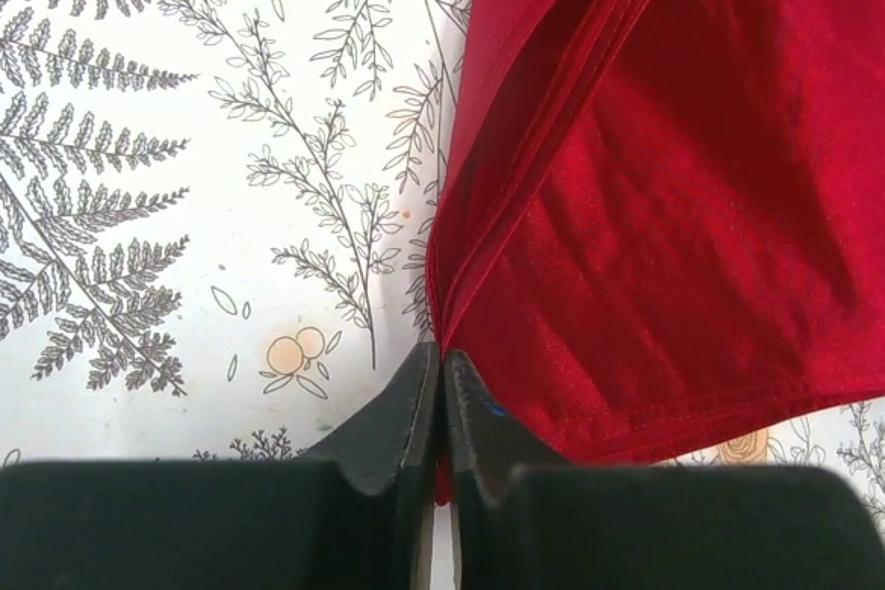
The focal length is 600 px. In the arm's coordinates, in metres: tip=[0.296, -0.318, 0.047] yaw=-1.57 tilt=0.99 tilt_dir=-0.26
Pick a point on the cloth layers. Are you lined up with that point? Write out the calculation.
Cloth layers: pixel (686, 194)
Spot straight below the gripper: (441, 361)
Offset right in the picture ≈ 0.101 m
Offset up in the picture ≈ 0.056 m
Picture right, in the arm's axes = (cos(yaw), sin(yaw)) = (cos(-1.57), sin(-1.57)) = (0.001, -1.000)
Picture up, in the arm's axes = (-sin(yaw), cos(yaw)) = (1.000, 0.001)
Move = offset right · picture right + offset up · picture up = 0.101 · (0.001, -1.000) + 0.056 · (1.000, 0.001) = (0.056, -0.101) m
Goal = tip + move = (0.296, -0.318) + (0.056, -0.101) = (0.352, -0.419) m
Distance to move = √(0.056² + (-0.101)²) = 0.115 m
Lined up (within 0.02 m)? 0.115 ≥ 0.02, so no
